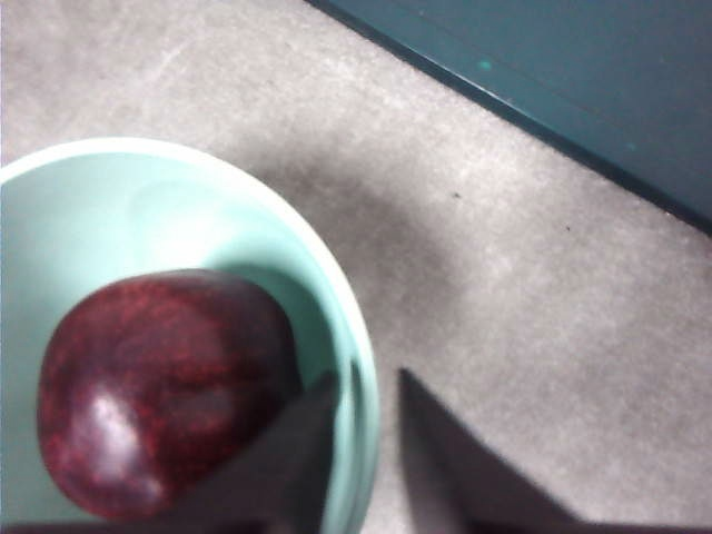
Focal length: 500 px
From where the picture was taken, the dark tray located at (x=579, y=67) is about 6.0 in away.
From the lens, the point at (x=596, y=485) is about 5.6 in away.
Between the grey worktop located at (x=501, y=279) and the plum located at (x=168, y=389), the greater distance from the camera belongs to the grey worktop.
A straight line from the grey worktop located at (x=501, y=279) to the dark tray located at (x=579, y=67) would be 2.7 in long.
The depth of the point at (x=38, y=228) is 5.1 in.
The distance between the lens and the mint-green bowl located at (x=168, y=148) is 4.2 in.
